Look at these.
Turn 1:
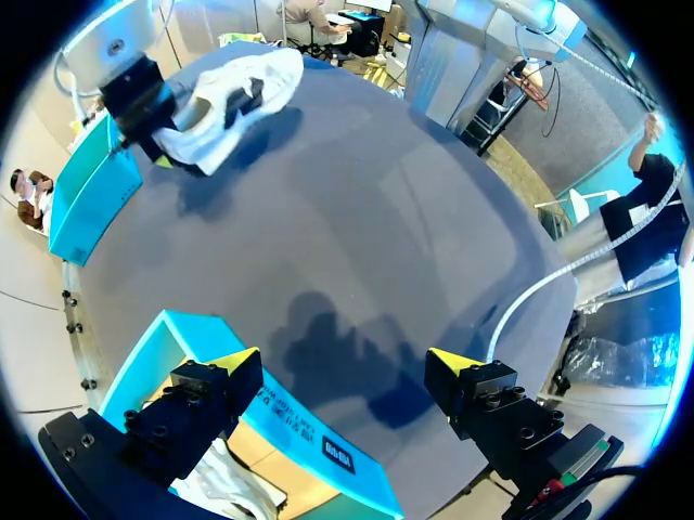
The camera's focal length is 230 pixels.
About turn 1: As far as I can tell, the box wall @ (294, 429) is 21.0 centimeters from the camera.
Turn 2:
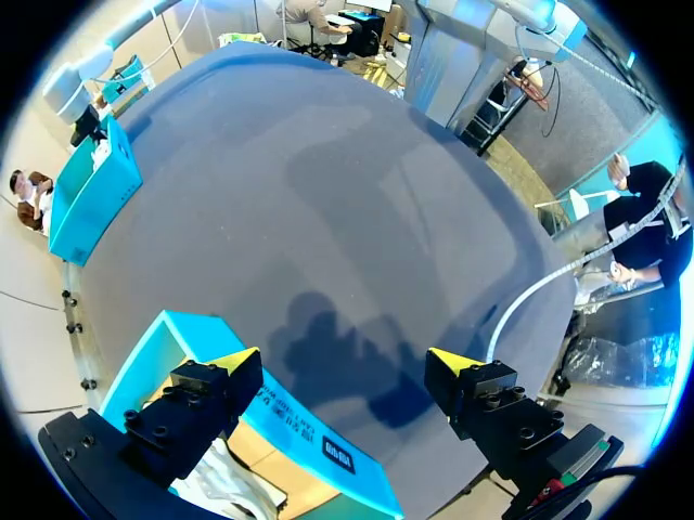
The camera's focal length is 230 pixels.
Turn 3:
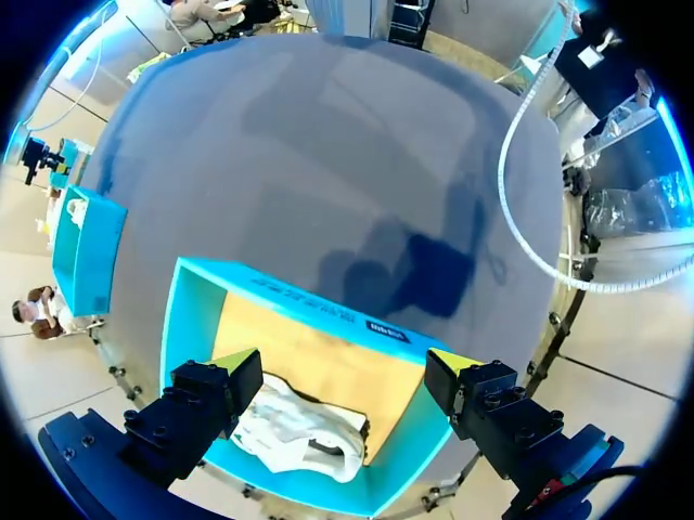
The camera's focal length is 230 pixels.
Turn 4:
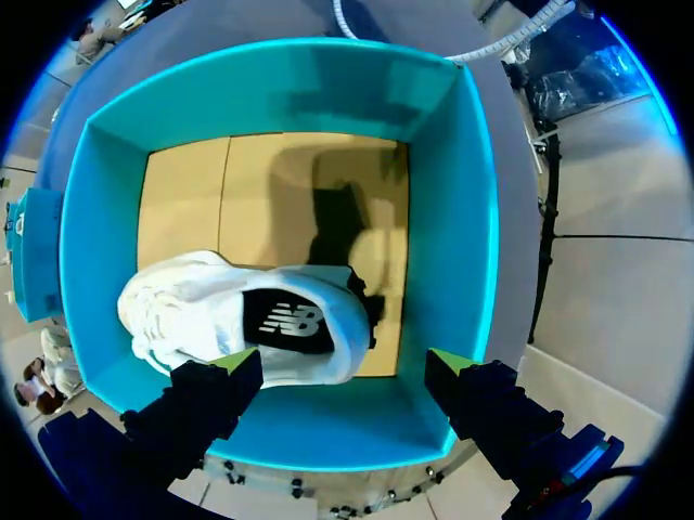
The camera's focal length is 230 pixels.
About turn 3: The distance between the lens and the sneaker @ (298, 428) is 24.8 centimeters.
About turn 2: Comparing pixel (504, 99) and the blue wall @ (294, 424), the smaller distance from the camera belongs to the blue wall @ (294, 424).
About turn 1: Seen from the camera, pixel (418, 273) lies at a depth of 36.4 centimeters.
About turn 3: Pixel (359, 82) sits 36.6 centimeters from the camera.
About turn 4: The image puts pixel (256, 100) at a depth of 15.8 centimeters.
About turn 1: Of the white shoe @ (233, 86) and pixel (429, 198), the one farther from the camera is pixel (429, 198).
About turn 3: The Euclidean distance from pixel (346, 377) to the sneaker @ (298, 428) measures 11.8 centimeters.
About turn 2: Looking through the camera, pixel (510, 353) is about 34.1 centimeters away.
